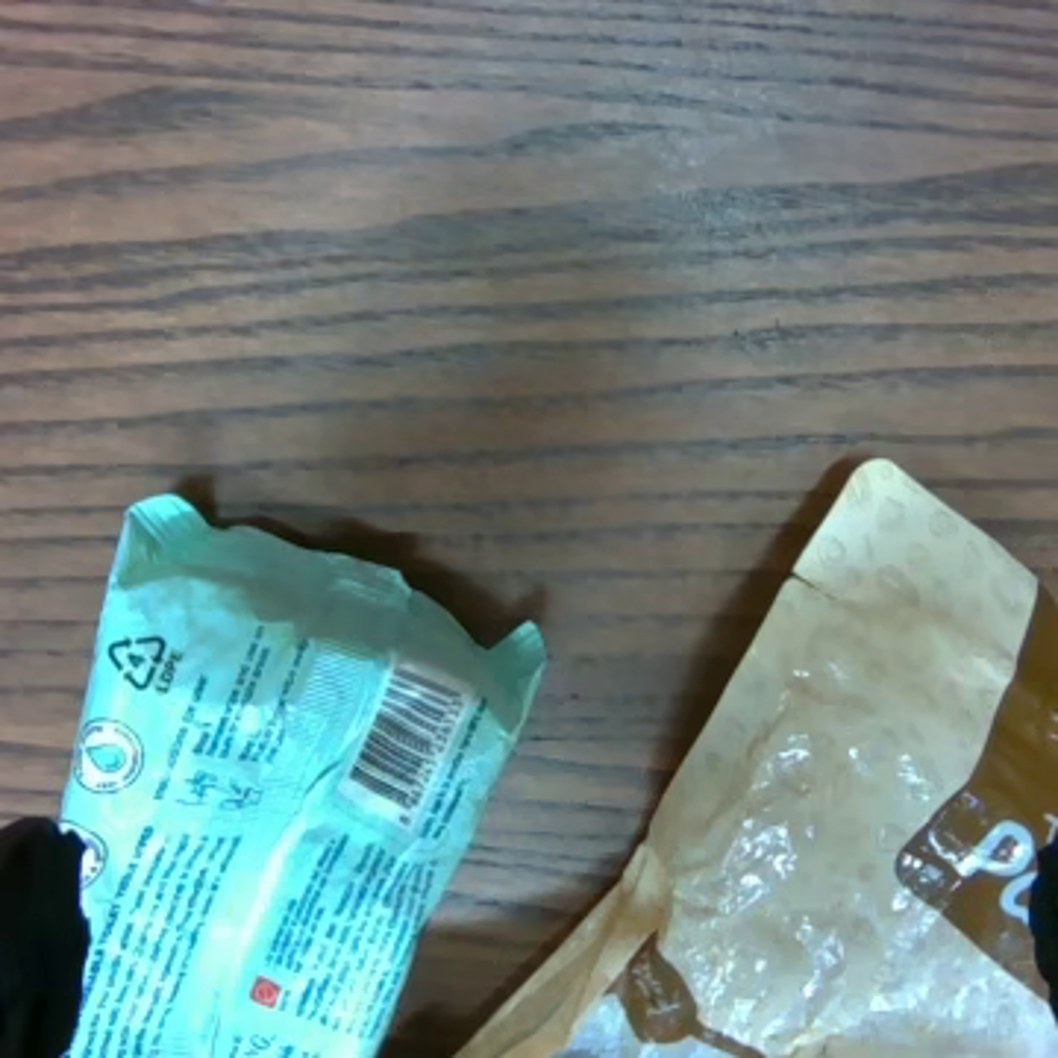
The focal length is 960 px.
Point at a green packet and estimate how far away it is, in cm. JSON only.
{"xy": [304, 709], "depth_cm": 16.7}
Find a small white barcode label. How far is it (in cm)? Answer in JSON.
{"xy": [427, 700], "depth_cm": 16.8}
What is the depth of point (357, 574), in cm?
17.6
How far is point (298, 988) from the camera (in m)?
0.180
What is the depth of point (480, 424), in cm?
17.9
